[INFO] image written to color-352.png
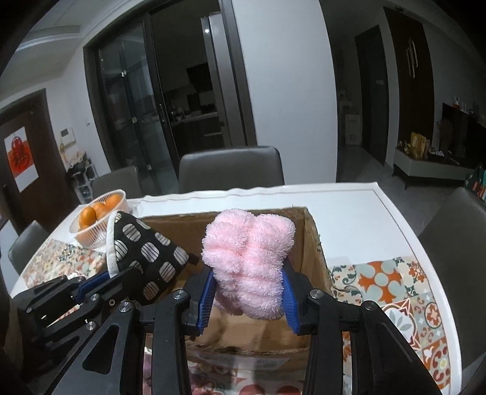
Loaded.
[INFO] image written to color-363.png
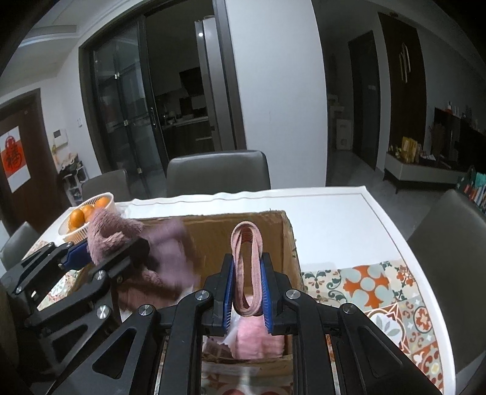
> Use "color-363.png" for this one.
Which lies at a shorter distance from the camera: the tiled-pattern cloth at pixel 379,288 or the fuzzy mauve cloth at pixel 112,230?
That's the fuzzy mauve cloth.
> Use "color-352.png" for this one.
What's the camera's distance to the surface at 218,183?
The depth is 60.7 cm.
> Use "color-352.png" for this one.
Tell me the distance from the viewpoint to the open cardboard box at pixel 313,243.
About 16.2 cm.
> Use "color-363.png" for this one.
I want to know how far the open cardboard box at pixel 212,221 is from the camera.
Maybe 20.6 cm.
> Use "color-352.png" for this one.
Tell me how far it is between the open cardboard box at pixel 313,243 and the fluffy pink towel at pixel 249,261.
It comes to 8.4 cm.
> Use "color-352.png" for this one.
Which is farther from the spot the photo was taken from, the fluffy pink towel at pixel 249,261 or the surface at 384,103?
The surface at 384,103 is further away.
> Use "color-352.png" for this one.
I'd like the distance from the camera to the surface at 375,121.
I'd say 213.8 cm.
